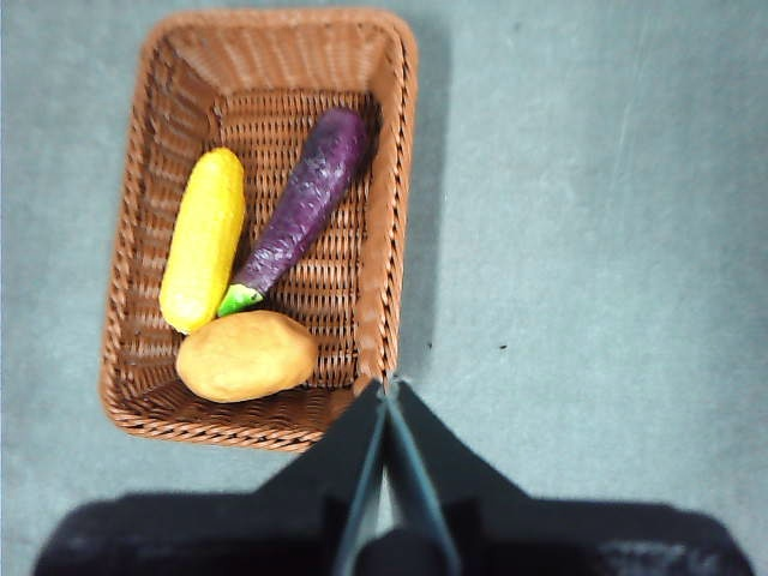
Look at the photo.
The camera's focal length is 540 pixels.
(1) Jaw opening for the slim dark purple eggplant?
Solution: Approximately 34 mm
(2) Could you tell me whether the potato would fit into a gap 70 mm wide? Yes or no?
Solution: Yes
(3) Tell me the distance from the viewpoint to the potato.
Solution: Approximately 334 mm
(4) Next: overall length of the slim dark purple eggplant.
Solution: Approximately 149 mm
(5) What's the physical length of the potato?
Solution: Approximately 87 mm
